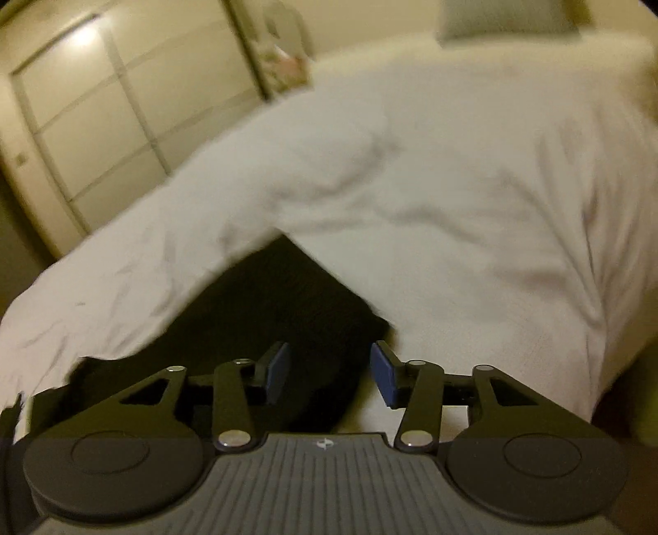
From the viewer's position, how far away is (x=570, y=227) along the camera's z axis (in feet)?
0.707

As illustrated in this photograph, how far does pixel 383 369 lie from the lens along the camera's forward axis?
111 millimetres

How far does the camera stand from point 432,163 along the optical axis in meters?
0.368

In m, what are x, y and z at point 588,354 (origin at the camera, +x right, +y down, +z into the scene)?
(0.194, 0.054, 0.170)

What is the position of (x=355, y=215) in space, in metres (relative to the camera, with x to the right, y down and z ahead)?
(0.031, -0.089, 0.400)

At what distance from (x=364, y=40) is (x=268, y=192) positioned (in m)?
1.092

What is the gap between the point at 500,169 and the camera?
0.278 metres

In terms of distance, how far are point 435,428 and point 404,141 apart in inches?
19.94

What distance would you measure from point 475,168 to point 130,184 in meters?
2.289

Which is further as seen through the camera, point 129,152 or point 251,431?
point 129,152

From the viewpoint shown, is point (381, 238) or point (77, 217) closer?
point (381, 238)

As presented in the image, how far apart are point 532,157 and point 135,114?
2.324m

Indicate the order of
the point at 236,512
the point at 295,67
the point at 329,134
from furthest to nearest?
the point at 295,67 > the point at 329,134 > the point at 236,512

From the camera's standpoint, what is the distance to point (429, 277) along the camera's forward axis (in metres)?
0.251

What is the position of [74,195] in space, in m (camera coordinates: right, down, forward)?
(-1.877, -0.639, 1.597)

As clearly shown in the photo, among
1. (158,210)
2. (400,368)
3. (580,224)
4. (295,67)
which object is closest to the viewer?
(400,368)

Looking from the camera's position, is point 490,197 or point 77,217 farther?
point 77,217

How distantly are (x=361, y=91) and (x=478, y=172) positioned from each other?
1.743 ft

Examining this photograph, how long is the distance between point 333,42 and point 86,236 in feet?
6.978

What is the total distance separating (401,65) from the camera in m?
0.730

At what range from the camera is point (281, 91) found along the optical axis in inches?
72.01

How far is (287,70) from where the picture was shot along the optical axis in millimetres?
1555

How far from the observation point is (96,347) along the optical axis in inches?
15.86
